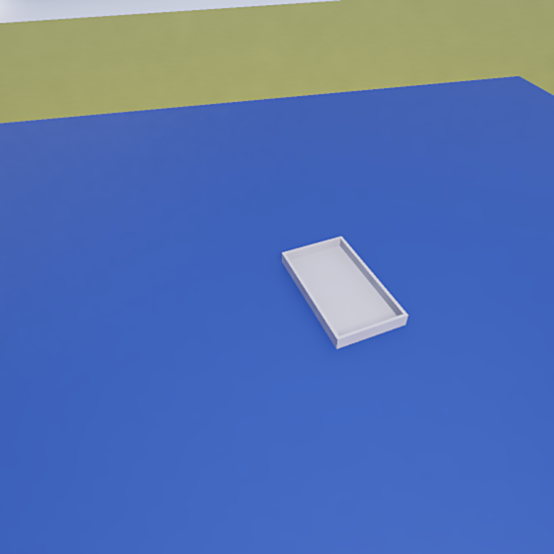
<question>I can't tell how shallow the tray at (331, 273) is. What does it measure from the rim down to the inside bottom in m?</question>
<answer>approx. 0.01 m</answer>
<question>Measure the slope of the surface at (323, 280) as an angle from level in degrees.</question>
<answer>approx. 0°</answer>
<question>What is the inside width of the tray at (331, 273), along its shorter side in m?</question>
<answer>approx. 0.06 m</answer>
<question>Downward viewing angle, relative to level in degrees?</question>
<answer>approx. 43°</answer>
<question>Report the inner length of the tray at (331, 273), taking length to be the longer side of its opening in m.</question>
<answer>approx. 0.10 m</answer>
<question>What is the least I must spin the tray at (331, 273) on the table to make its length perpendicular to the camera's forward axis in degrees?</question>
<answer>approx. 68°</answer>
